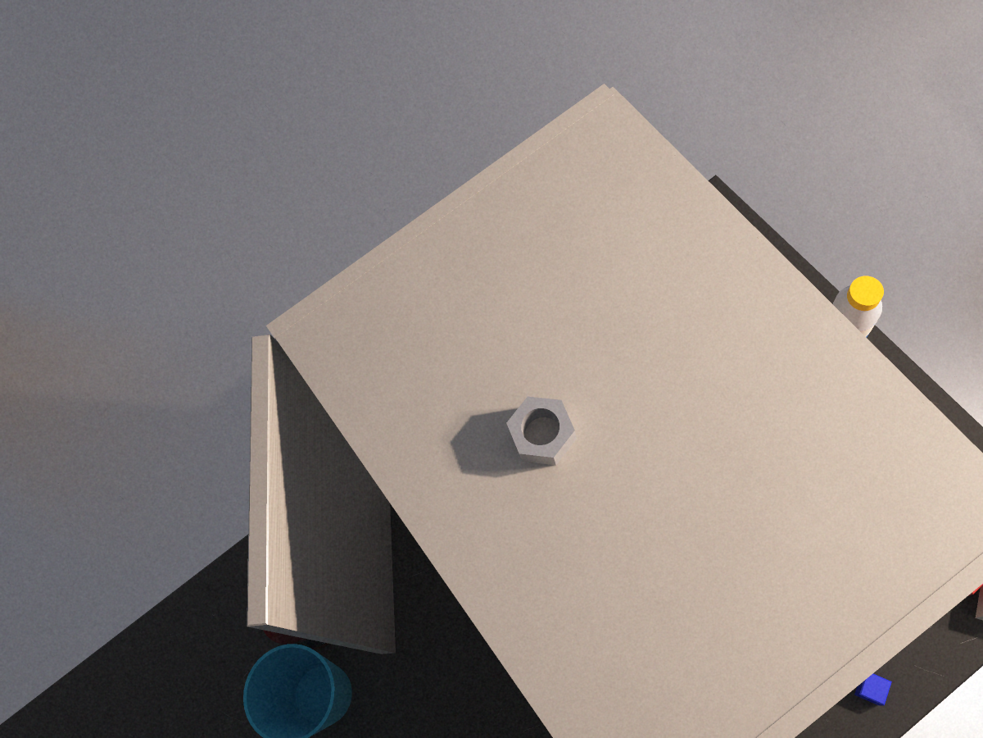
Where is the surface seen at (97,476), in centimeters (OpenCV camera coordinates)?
(-75.8, 20.7, 178.4)

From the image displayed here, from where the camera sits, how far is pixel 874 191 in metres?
1.755

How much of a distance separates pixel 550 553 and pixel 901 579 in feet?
0.688

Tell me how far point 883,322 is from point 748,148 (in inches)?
17.01

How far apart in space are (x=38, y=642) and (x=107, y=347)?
0.576 m

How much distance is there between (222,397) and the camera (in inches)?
71.02

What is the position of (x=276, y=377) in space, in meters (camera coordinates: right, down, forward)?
(-0.155, 0.006, 0.670)

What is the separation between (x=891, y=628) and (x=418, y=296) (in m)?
0.370

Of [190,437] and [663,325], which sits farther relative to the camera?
[190,437]

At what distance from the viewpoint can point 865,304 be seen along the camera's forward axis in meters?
0.856

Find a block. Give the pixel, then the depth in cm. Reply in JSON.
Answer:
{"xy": [874, 690], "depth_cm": 82.9}

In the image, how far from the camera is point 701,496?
584 mm

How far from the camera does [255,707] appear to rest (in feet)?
2.759

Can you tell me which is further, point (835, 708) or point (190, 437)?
point (190, 437)

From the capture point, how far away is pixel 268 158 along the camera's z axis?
1.979 metres

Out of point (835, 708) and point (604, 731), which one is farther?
point (835, 708)

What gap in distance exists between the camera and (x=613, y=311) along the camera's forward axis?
2.084 ft

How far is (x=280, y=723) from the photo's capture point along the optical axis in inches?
33.84
